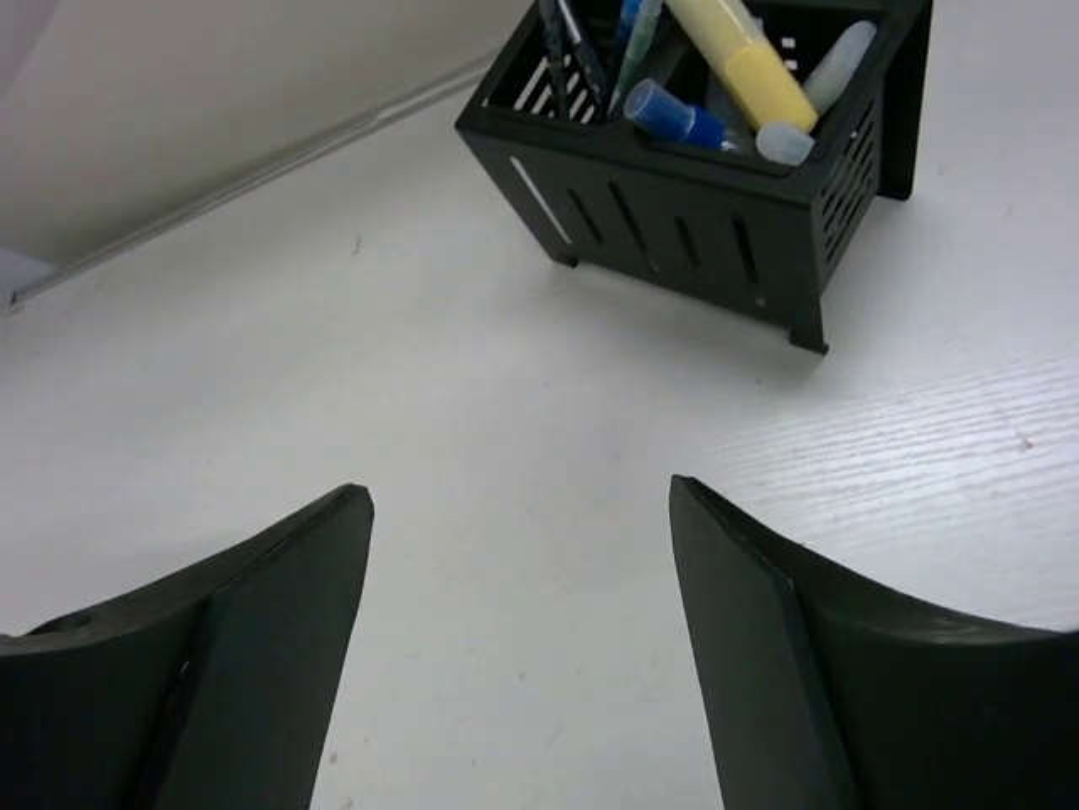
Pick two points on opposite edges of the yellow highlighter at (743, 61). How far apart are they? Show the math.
Physical span ≈ 2.3 cm
Opposite edges: (721, 77), (769, 44)
Apparent span = √((769 - 721)² + (77 - 44)²) = 58 px
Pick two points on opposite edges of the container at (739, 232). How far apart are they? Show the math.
Physical span ≈ 23.7 cm
Opposite edges: (461, 131), (912, 181)
Apparent span = √((912 - 461)² + (181 - 131)²) = 454 px
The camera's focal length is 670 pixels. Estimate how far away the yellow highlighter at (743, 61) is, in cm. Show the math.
Depth = focal length × physical span / apparent span = 670 × 2.3 / 58 = 26.6 cm
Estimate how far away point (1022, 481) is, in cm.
29.5
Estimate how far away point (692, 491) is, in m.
0.133
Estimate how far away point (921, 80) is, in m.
0.281
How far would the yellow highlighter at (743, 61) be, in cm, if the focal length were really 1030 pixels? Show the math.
Depth = focal length × physical span / apparent span = 1030 × 2.3 / 58 = 40.8 cm
